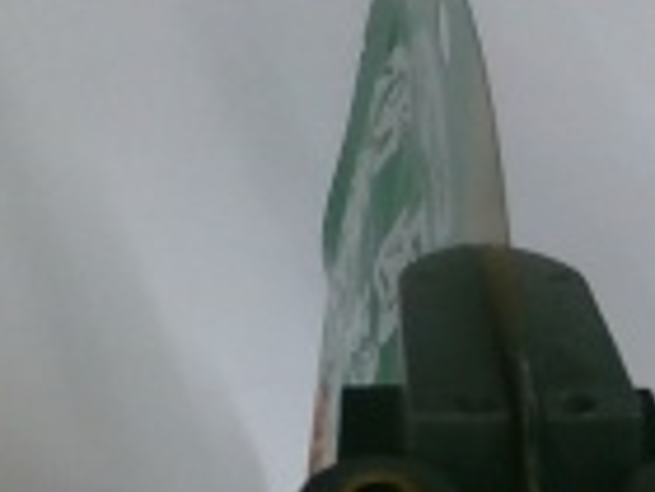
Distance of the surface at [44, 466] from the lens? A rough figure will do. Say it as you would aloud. Thirty-six centimetres
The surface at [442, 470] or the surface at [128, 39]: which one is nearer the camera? The surface at [442, 470]
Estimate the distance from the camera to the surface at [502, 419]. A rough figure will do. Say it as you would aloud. Eight centimetres
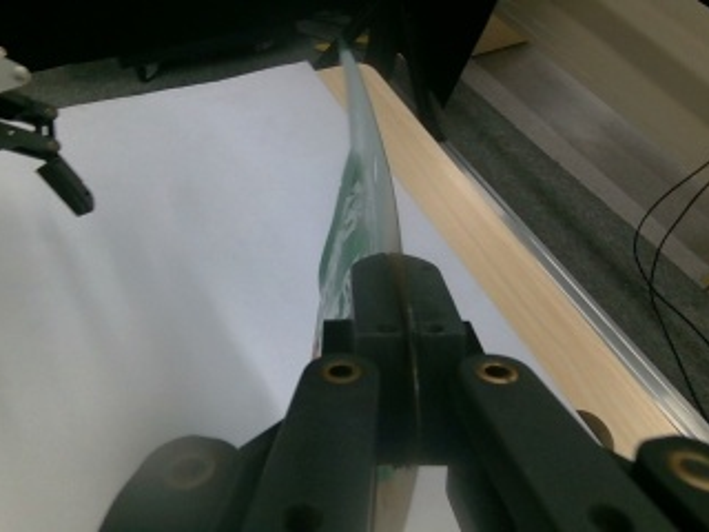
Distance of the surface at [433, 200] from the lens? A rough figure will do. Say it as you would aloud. Fifty-six centimetres
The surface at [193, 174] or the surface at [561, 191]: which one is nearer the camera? The surface at [193, 174]
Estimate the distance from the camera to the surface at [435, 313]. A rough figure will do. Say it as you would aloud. Nine centimetres
